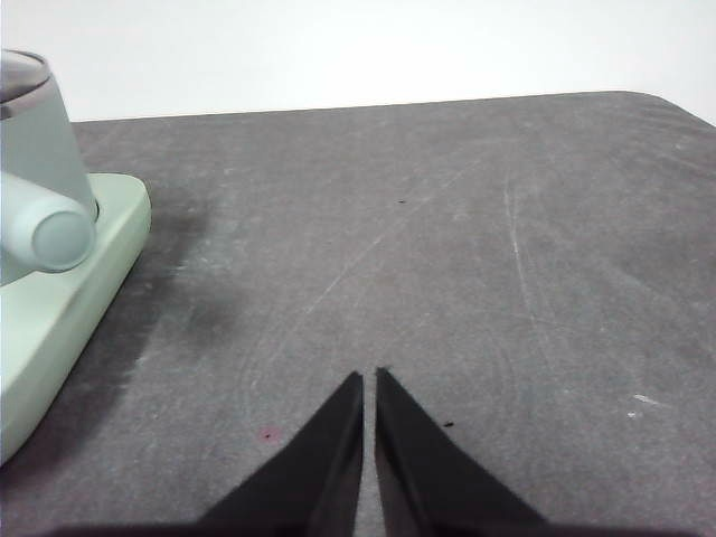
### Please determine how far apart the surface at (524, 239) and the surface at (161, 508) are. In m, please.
Roughly 0.30 m in a straight line.

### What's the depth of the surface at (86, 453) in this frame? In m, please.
Approximately 0.24 m.

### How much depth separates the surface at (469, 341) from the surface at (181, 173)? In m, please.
The surface at (181, 173) is farther by 0.22 m.

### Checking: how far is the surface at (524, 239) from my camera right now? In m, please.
Maybe 0.39 m.

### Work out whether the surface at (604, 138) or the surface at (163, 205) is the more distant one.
The surface at (604, 138) is the farther one.

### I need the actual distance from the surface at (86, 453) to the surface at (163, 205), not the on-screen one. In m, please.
My estimate is 0.27 m.

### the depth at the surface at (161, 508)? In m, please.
Roughly 0.22 m.

